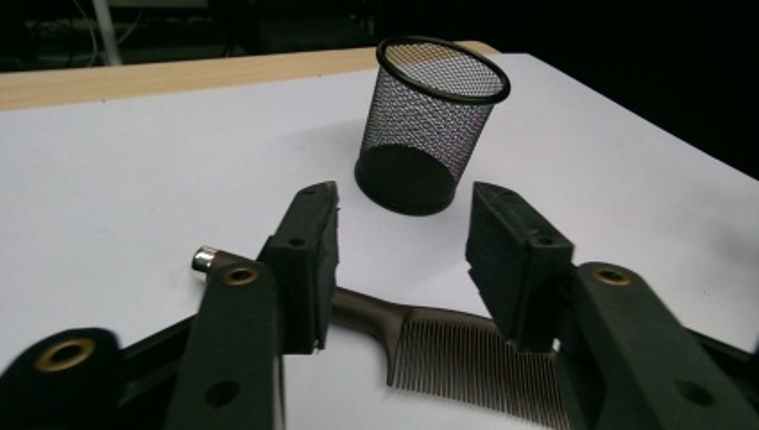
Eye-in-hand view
Prompt: Is the cup less than 10 cm in width?
Response: Yes

Prompt: Image-space vertical direction of the comb relative to the cup: up or down?
Response: Down

